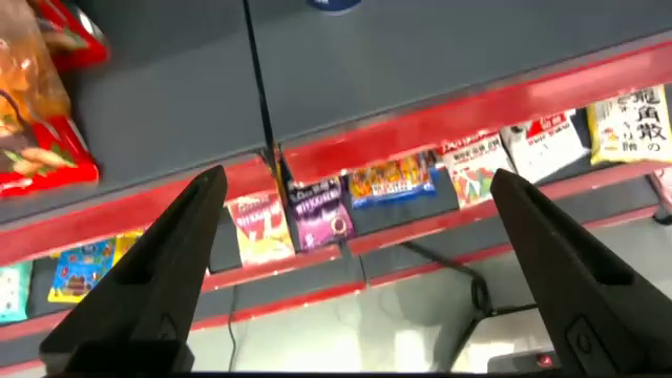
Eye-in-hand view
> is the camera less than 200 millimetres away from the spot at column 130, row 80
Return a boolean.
false
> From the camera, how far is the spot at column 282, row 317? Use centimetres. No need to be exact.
111 centimetres
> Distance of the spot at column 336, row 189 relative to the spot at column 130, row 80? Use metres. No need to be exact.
0.41 metres
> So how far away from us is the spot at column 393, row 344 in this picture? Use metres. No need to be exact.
1.05 metres
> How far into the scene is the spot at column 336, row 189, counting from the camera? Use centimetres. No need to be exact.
68 centimetres
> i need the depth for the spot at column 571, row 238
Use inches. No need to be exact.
4 inches
